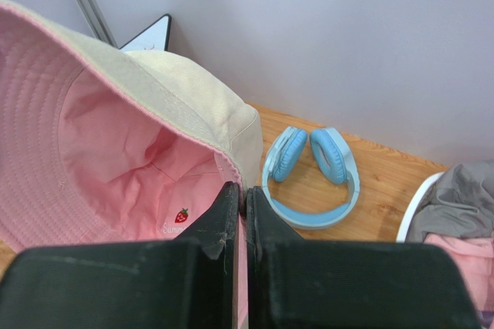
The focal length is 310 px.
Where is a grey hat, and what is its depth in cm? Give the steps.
Pixel: (474, 197)
Edges: (465, 163), (470, 237)
Apparent size = √((470 - 465)² + (237 - 163)²) = 74 px
Real size ≈ 12.1 cm
Depth = focal length · real size / apparent size = 310 · 12.1 / 74 = 50.7 cm
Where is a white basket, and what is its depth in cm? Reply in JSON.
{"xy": [413, 208], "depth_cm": 50.7}
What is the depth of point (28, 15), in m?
0.12
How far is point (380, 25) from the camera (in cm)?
48.3
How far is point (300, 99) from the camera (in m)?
0.69
